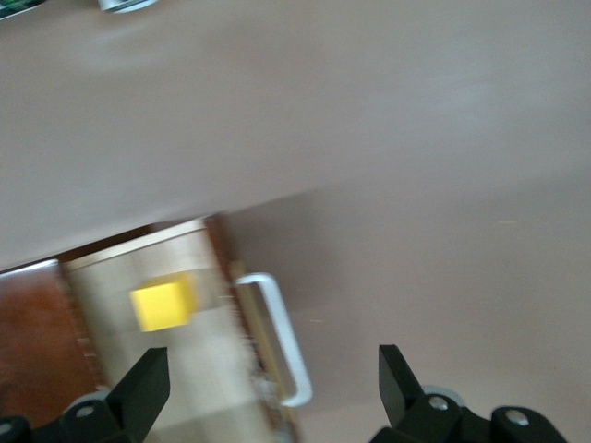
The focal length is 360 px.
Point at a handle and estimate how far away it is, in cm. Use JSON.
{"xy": [285, 337], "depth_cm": 42.2}
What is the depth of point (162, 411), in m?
0.452
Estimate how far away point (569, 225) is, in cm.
50.2
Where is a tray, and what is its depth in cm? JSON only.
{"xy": [198, 378], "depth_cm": 44.2}
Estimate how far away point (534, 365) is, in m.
0.539
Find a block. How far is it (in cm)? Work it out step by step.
Location: (162, 305)
Edge pixels: (159, 278), (171, 327)
Span in the image = sqrt((171 - 159)**2 + (327 - 278)**2) = 50 px
Actual span ~ 5.7 cm
Depth = focal length * actual span / span in the image = 360 * 5.7 / 50 = 41.0 cm
